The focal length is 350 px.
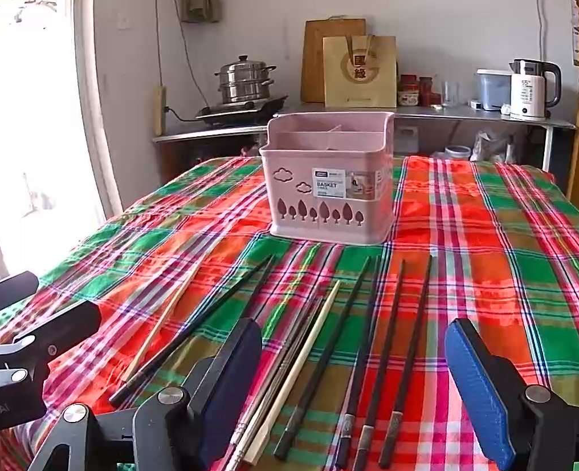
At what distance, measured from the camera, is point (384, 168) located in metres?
0.372

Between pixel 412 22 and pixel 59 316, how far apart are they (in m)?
1.770

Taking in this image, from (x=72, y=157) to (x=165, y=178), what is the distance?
0.508 meters

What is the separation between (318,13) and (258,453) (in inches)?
72.34

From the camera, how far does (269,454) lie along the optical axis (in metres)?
0.184

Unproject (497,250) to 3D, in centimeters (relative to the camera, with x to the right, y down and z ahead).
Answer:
(22.4, 1.6, 33.3)

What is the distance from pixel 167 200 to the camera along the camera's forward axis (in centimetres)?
61.3

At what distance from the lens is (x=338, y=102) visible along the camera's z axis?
143.2 cm

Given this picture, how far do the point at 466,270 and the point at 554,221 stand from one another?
0.196 metres

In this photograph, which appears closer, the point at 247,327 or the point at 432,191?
the point at 247,327

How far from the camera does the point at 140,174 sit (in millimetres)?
1545

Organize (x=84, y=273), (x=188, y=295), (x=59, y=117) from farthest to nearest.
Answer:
(x=59, y=117) > (x=84, y=273) > (x=188, y=295)

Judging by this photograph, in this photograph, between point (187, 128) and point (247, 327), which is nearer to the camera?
point (247, 327)

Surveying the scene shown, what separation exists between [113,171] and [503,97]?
1719 mm

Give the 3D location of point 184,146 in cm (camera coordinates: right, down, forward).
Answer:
(-55.7, -45.7, 174.1)

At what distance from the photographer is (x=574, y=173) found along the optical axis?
1.040m

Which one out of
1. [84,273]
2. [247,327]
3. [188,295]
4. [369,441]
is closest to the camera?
[247,327]

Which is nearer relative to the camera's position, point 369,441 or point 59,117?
point 369,441

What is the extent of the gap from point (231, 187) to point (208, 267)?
0.278 metres

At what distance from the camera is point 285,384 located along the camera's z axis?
23.2 centimetres

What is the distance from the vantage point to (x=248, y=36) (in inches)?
66.13

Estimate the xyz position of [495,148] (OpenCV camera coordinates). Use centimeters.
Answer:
(93.6, -41.0, 138.3)

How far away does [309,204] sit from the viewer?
16.04 inches
